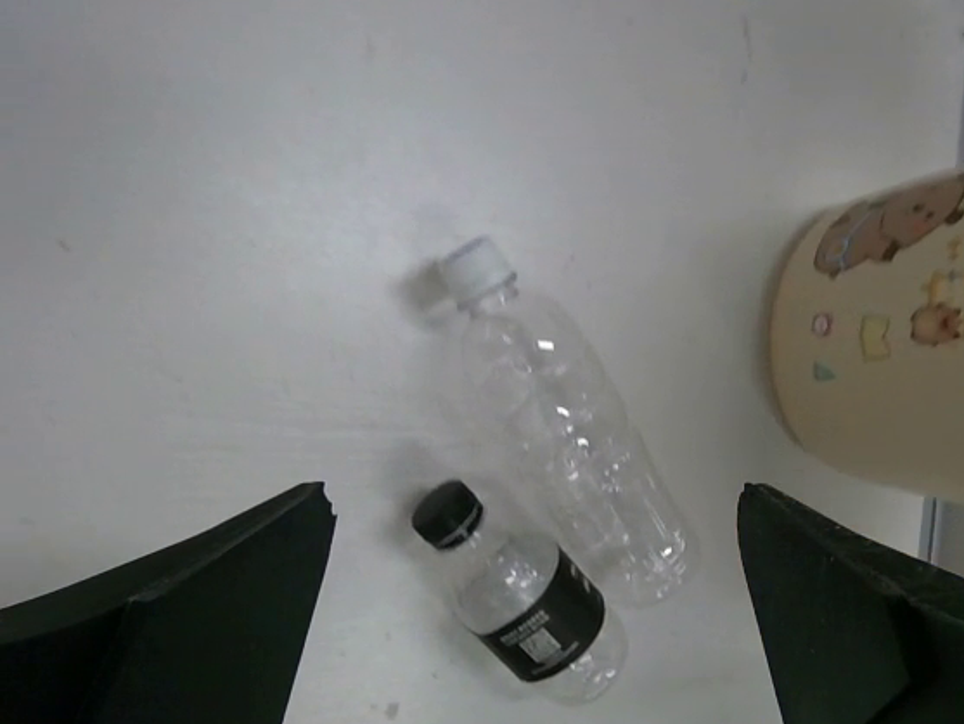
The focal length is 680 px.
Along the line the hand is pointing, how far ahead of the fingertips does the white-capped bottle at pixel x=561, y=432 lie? Around 5.1in.
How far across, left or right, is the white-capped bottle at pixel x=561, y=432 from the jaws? Right by 0.3in.
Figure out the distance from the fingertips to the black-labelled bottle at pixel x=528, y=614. Around 7.3in.
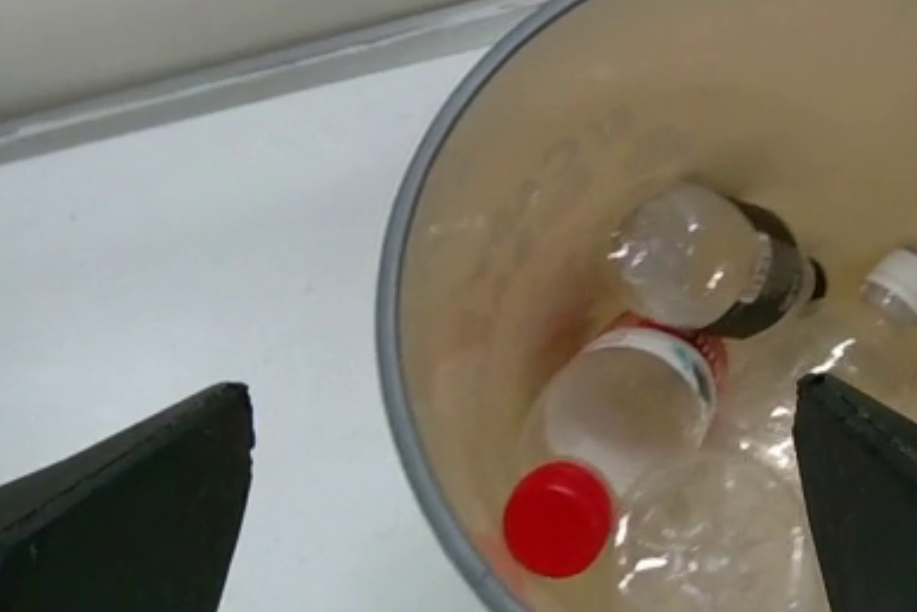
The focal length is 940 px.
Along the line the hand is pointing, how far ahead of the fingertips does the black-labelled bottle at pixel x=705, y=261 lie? Around 6.4in.
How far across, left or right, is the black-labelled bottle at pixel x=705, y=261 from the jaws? Right by 2.6in.
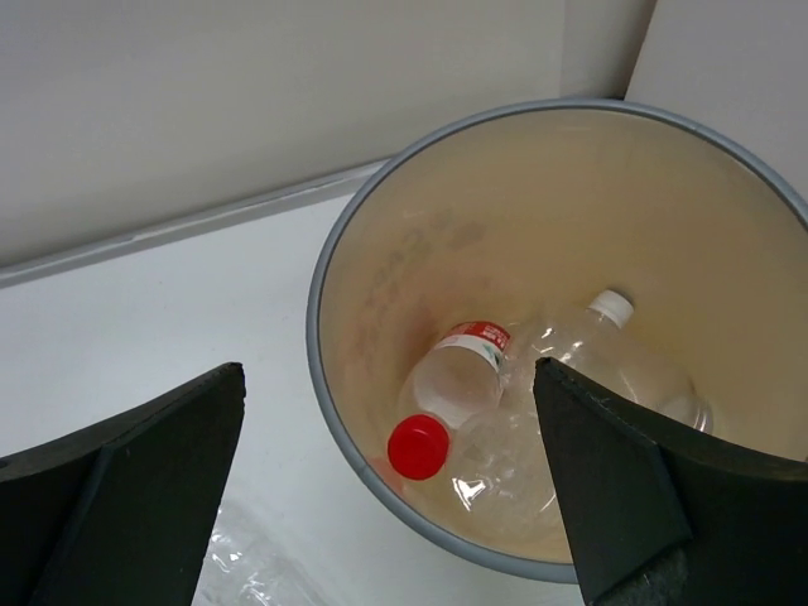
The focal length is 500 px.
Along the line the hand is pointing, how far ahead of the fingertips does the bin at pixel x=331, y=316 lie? Around 3.3in.
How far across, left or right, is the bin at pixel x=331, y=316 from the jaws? Left by 1.3in.
